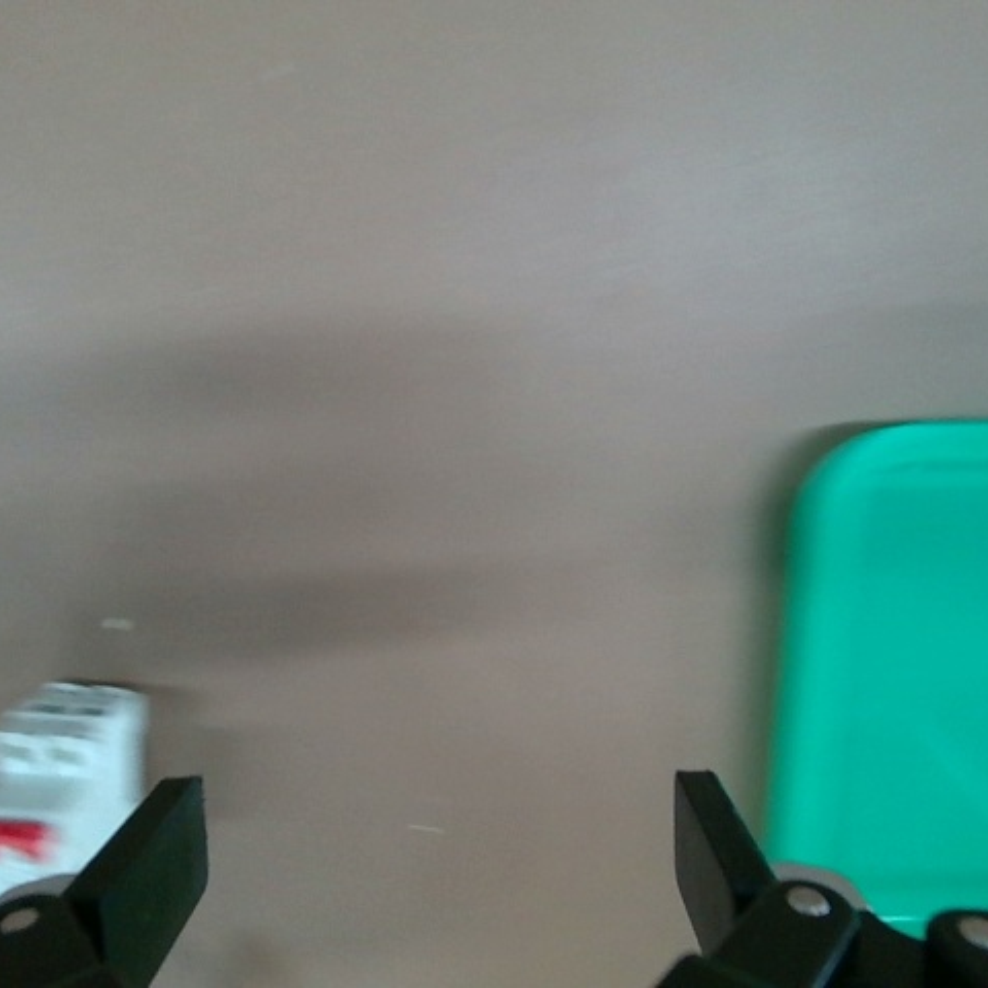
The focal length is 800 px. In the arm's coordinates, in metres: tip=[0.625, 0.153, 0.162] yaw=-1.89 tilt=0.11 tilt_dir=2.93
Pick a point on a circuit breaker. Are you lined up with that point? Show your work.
Circuit breaker: at (46, 795)
Going straight down, the gripper lands at: (457, 557)
Offset right in the image ≈ -0.148 m
Offset up in the image ≈ -0.071 m
Image right, in the arm's axes = (cos(yaw), sin(yaw)) = (cos(-1.89), sin(-1.89)) = (-0.314, -0.949)
Image up, in the arm's axes = (-sin(yaw), cos(yaw)) = (0.949, -0.314)
Move = offset right × image right + offset up × image up = -0.148 × (-0.314, -0.949) + (-0.071) × (0.949, -0.314) = (-0.021, 0.163) m
Goal = tip + move = (0.625, 0.153) + (-0.021, 0.163) = (0.604, 0.316) m
Length of the move = √((-0.021)² + 0.163²) = 0.164 m
Lined up (within 0.02 m)? 0.164 ≥ 0.02, so no
